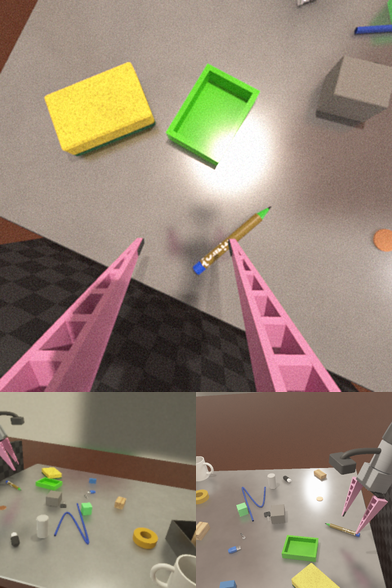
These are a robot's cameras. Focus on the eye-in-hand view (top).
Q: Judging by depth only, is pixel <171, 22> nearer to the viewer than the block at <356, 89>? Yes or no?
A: No
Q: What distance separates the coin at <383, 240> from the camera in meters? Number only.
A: 0.227
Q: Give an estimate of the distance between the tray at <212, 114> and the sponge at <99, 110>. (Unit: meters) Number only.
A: 0.124
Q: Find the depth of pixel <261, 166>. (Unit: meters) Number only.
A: 0.240
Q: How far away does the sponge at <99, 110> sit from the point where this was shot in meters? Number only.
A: 0.226
